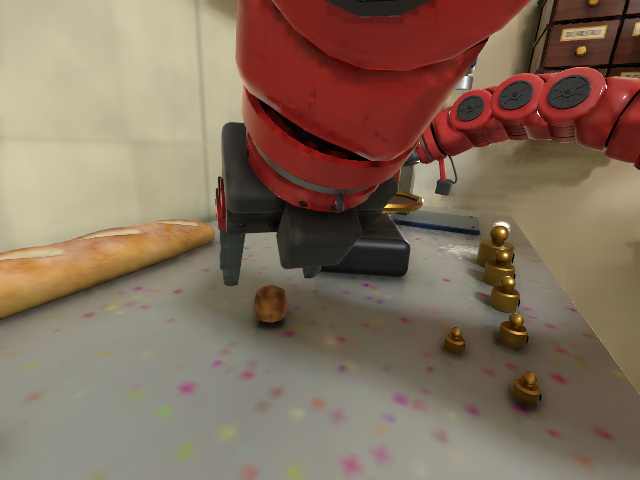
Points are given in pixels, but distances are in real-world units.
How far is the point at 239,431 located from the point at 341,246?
0.122 m

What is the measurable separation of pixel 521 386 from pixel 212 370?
207 millimetres

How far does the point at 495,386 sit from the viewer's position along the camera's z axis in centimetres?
21.7

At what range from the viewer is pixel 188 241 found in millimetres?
436

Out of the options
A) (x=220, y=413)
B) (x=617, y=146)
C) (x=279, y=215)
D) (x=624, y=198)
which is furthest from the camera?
(x=624, y=198)

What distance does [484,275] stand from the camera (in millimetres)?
390

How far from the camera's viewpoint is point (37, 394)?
192 millimetres

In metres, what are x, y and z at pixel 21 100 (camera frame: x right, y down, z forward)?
(-0.331, -0.155, 0.345)

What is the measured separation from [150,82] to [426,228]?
558mm

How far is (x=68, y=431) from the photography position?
0.169 metres

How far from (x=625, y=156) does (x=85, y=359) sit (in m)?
0.583

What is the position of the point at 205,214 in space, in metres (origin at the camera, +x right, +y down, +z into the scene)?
(-0.231, -0.051, 0.626)

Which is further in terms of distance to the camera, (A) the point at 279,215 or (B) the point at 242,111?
(A) the point at 279,215

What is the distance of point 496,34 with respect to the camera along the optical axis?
810 millimetres

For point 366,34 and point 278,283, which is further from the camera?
point 278,283

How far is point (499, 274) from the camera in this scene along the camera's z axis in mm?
373

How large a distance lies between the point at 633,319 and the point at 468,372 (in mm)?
960

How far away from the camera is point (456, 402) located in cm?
20.1

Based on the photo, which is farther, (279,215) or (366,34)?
(279,215)

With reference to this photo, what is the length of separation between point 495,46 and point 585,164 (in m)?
0.385

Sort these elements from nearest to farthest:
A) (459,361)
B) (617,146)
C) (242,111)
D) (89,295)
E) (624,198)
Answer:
(242,111) → (459,361) → (89,295) → (617,146) → (624,198)

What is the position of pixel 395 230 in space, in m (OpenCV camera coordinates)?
(0.103, -0.013, 0.424)

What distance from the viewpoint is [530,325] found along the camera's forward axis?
29.7cm
